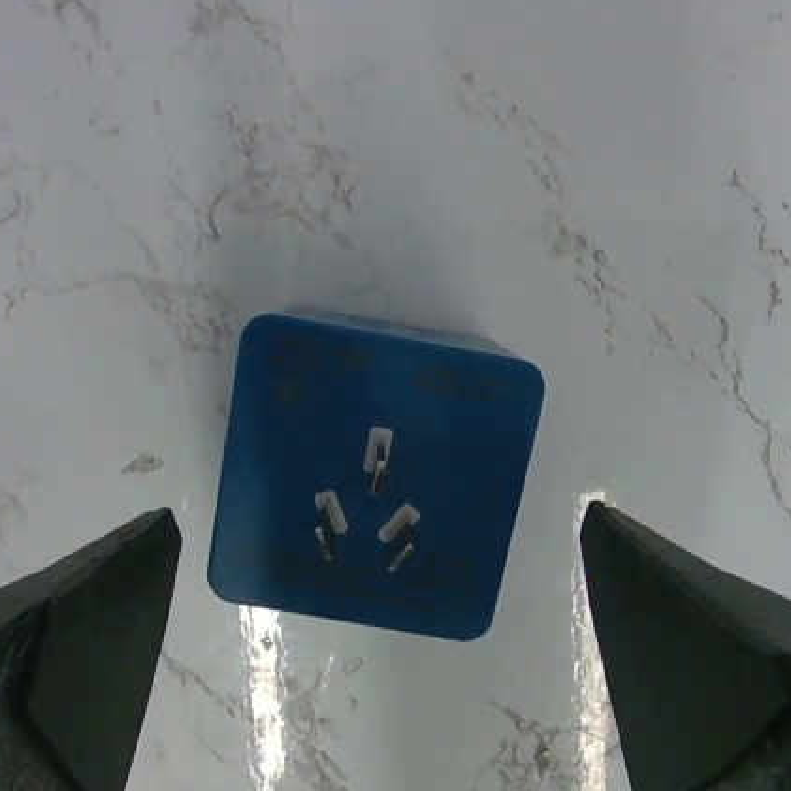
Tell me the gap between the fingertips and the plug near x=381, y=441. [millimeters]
18 millimeters

